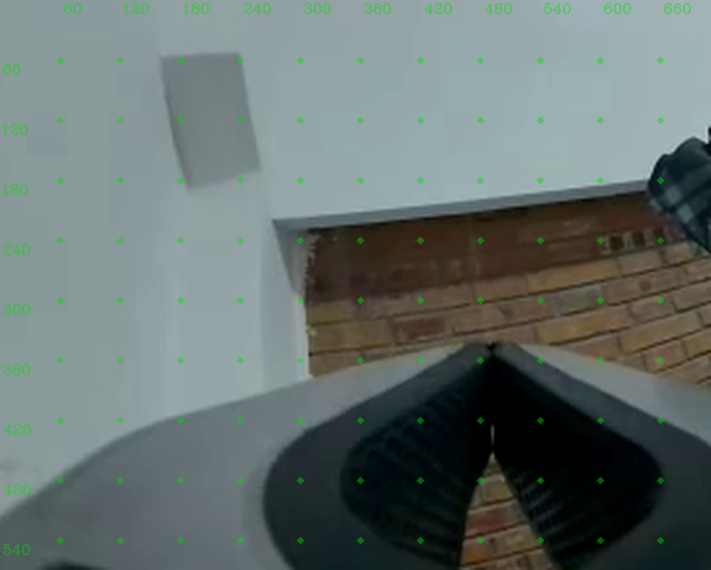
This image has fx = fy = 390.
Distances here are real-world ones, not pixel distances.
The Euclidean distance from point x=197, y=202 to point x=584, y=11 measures 107.4 centimetres.
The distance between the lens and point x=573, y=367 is 9.2 centimetres.
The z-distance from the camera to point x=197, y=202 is 73.3 centimetres.
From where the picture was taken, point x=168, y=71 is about 61.9 centimetres away.
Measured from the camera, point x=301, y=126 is 78.9 centimetres away.
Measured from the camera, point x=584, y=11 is 76.8 centimetres away.
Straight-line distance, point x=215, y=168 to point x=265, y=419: 71.6 centimetres.
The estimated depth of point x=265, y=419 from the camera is 8.9 centimetres.
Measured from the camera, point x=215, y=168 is 72.3 centimetres away.
